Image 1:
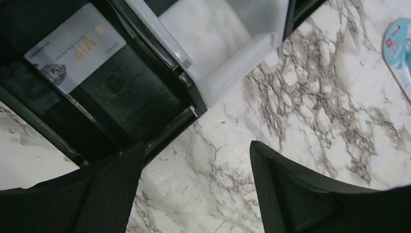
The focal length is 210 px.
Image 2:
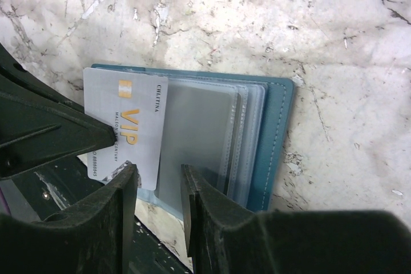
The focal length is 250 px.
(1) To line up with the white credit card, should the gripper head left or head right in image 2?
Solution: left
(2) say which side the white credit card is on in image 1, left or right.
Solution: left
